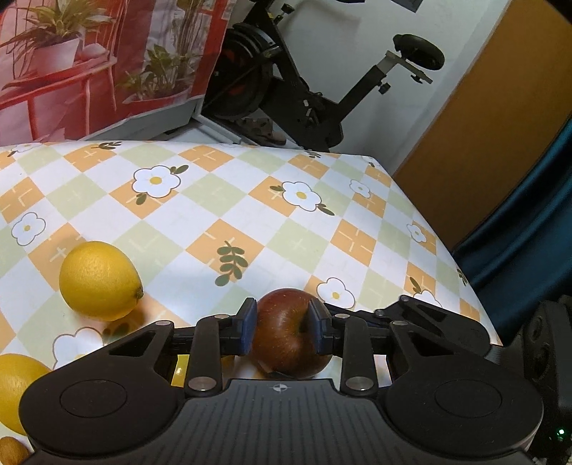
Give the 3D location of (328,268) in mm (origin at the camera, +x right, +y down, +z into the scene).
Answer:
(51, 29, 282)

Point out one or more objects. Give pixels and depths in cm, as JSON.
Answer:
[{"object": "dark red apple", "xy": [291, 332], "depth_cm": 15.2}, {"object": "lemon", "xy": [98, 280], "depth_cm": 14.0}]

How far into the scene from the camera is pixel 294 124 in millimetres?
1113

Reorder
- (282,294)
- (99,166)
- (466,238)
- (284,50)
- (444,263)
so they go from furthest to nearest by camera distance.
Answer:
1. (284,50)
2. (466,238)
3. (444,263)
4. (99,166)
5. (282,294)

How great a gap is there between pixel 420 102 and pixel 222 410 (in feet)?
4.476

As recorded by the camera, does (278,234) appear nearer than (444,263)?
Yes

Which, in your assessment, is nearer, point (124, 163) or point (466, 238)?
point (124, 163)

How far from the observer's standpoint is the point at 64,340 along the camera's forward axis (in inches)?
5.62

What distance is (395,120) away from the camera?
112.3 centimetres

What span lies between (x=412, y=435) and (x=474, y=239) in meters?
0.900

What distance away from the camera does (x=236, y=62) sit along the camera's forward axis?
1004 mm

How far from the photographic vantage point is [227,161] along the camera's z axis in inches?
13.49

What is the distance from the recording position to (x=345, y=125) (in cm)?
125.6

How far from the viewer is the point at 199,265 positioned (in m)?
0.232

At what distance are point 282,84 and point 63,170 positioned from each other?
1025 millimetres

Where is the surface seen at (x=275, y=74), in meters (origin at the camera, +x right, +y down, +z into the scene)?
(-0.022, -0.762, 1.047)

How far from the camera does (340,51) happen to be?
1.030 meters

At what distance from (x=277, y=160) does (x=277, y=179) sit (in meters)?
0.048
